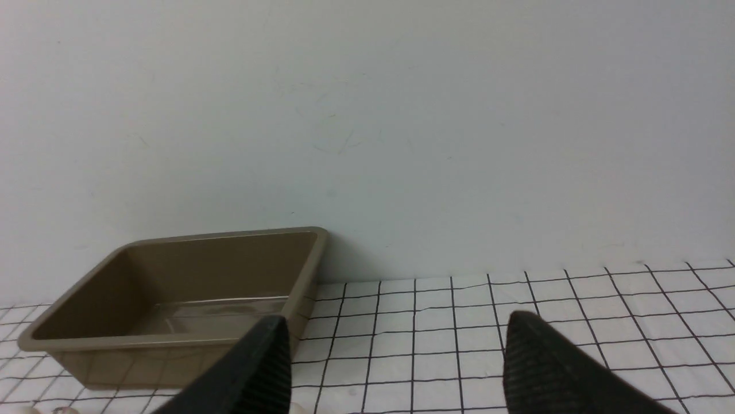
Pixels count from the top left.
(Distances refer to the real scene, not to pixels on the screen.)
Query: Checking: how far is point (252, 390) from point (604, 149)?
Result: 57.4 centimeters
Query: Point (252, 390) vs point (612, 159): is the first one nearer the camera? (yes/no)
Result: yes
Query: How far away from the viewer does point (385, 263) sit?
Result: 69.3 centimeters
Query: Distance, point (612, 159) to point (385, 263)?
Result: 30.2 centimeters
Query: From where this photo was taken, how far away is point (364, 89)?
Result: 59.0 centimeters
Query: Report the depth value at point (414, 375).
Result: 53.4 centimeters
Query: How far apart, point to point, are point (364, 89) and point (414, 375)?
Result: 31.6 centimeters
Query: Let me know the depth of point (247, 58).
Result: 59.4 centimeters
